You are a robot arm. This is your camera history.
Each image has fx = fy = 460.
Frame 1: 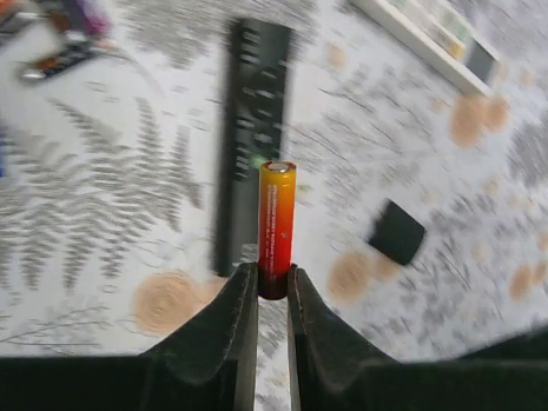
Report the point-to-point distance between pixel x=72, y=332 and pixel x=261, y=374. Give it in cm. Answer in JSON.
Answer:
{"estimate_cm": 14.0}
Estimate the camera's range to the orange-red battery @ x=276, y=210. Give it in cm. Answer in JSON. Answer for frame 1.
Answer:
{"estimate_cm": 13.0}
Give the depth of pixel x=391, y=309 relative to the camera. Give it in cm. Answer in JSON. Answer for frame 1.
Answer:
{"estimate_cm": 39.3}
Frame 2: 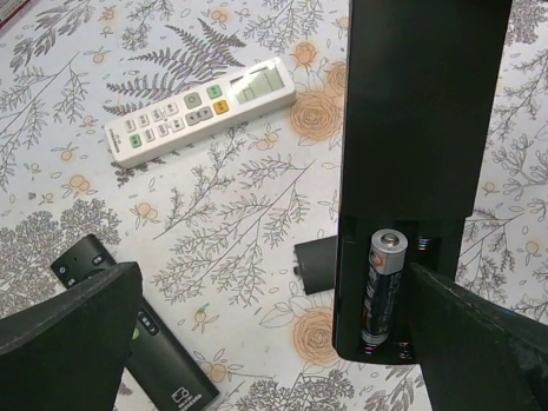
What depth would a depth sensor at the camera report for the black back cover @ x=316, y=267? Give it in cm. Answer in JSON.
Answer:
{"estimate_cm": 33.7}
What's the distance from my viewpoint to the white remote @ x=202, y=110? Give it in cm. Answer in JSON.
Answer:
{"estimate_cm": 35.4}
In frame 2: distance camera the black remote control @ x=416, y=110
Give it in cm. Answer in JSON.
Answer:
{"estimate_cm": 11.9}
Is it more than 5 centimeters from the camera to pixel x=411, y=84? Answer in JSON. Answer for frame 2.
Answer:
{"estimate": true}
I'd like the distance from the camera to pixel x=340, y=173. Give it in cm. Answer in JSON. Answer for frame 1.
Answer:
{"estimate_cm": 33.0}
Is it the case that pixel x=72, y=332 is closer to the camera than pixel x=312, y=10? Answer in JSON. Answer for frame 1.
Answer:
{"estimate": true}
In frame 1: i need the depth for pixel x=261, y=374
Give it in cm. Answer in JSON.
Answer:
{"estimate_cm": 33.0}
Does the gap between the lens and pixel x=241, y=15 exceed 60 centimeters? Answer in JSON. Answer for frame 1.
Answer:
{"estimate": false}
